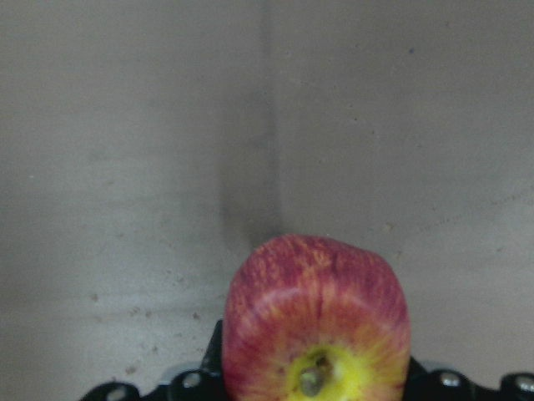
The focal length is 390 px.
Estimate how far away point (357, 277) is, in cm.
11.1
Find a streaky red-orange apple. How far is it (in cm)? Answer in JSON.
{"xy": [315, 323], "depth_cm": 10.4}
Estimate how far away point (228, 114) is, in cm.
16.8
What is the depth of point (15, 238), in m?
0.173
